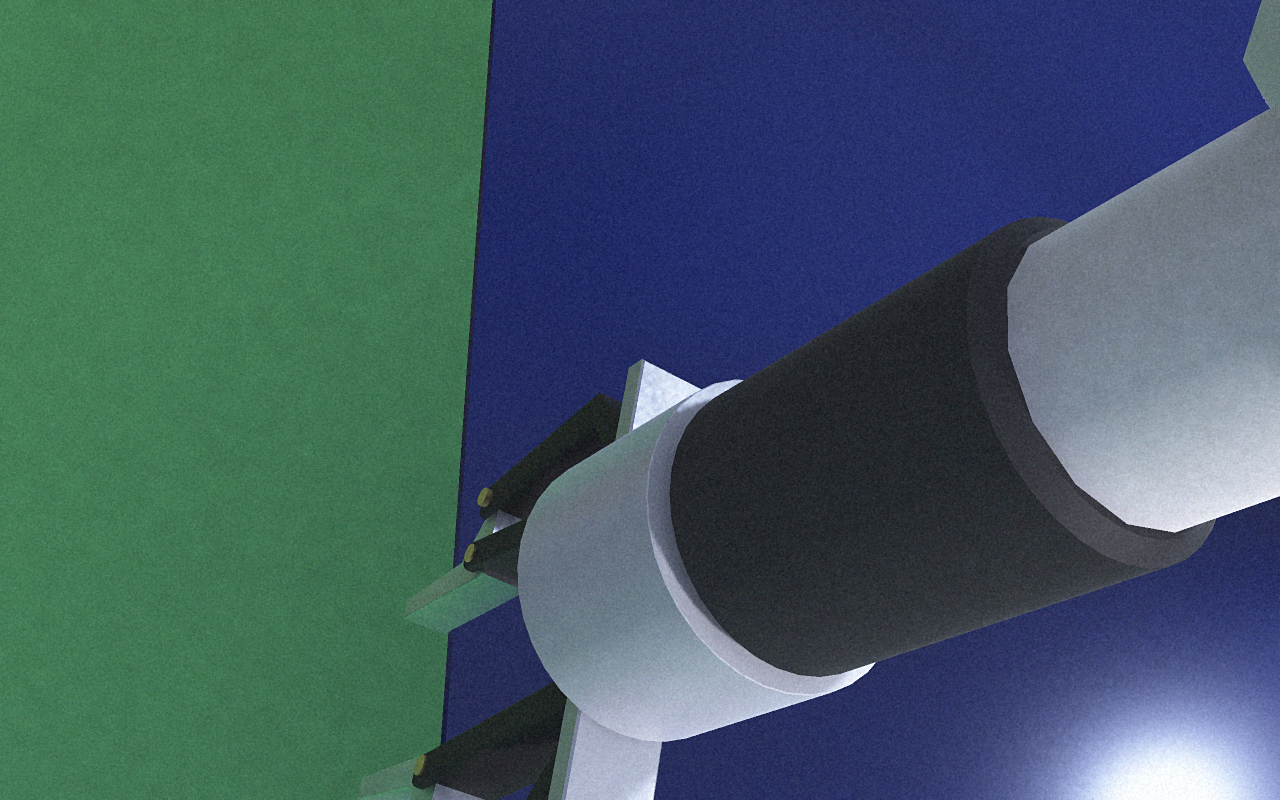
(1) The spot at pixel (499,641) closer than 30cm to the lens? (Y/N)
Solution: N
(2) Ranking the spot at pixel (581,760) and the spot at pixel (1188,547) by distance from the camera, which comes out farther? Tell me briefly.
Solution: That's the spot at pixel (581,760).
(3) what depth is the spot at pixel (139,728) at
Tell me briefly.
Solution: Around 116.0cm.
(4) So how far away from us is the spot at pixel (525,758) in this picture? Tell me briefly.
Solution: The spot at pixel (525,758) sits about 30.3cm away.
